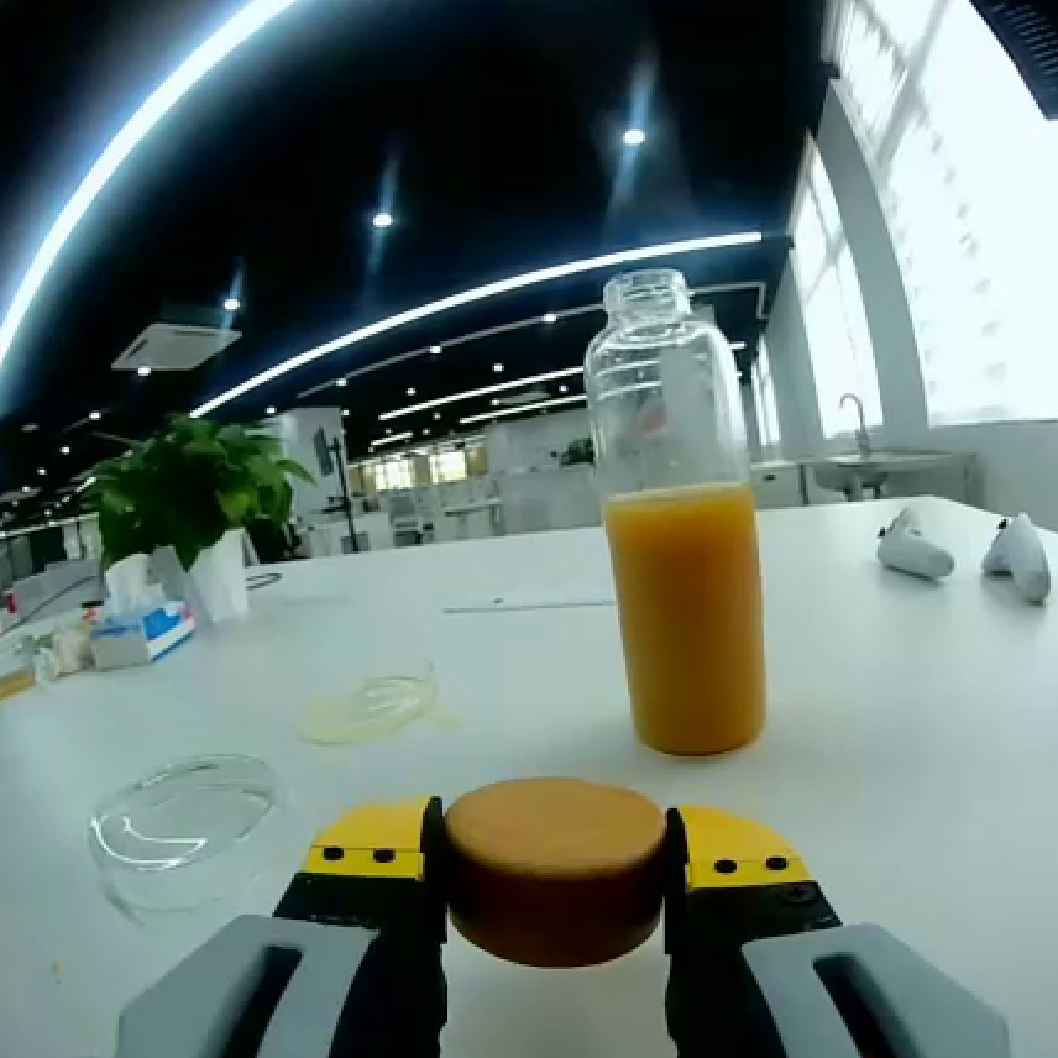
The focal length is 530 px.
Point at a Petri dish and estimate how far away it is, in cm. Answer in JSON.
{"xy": [174, 844], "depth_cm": 16.2}
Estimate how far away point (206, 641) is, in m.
0.547
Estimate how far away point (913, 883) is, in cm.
11.0
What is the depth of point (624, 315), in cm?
20.2
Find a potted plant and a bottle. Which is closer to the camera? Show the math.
Potted plant: at (179, 498), depth ≈ 56.3 cm
Bottle: at (673, 468), depth ≈ 20.2 cm
Comparison: 20.2 < 56.3
Answer: bottle
